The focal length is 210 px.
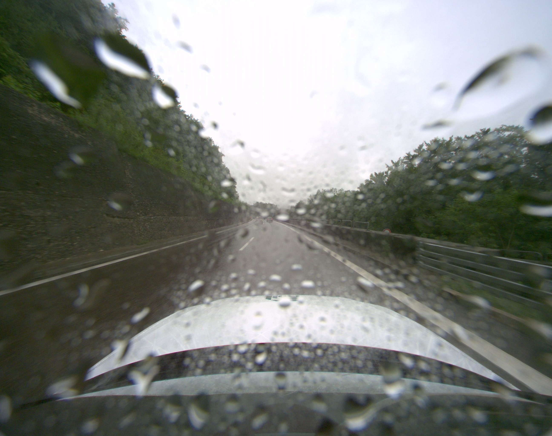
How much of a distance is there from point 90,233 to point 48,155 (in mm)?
3070

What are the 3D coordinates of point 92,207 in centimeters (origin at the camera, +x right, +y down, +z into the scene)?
(-778, -37, 860)

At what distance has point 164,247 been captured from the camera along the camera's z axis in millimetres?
10737

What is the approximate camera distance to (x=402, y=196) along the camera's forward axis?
23796mm

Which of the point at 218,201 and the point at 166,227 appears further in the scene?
the point at 218,201

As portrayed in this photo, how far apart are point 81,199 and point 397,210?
26062 mm

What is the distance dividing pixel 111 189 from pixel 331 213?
3967 centimetres

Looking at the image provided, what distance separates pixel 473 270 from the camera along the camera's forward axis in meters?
4.09

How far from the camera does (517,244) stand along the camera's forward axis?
59.9 ft

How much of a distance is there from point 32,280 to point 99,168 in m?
6.07

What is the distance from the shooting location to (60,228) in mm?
7109

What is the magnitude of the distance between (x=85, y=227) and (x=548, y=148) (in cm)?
3329

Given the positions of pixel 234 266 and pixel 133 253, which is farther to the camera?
pixel 133 253

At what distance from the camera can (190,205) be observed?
61.9 ft

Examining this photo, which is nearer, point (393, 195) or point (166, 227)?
point (166, 227)

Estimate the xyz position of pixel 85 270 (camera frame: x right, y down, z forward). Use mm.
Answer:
(-5681, 1560, 6027)

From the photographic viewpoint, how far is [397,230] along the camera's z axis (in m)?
24.5

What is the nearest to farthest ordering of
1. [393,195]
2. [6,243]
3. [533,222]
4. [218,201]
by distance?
[6,243], [533,222], [393,195], [218,201]

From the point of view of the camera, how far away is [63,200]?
7.46m

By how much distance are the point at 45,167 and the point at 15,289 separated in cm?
493

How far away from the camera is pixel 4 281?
489cm

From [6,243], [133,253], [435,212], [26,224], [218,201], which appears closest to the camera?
[6,243]

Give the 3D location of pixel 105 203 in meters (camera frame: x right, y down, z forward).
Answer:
(-7.91, -0.59, 9.35)
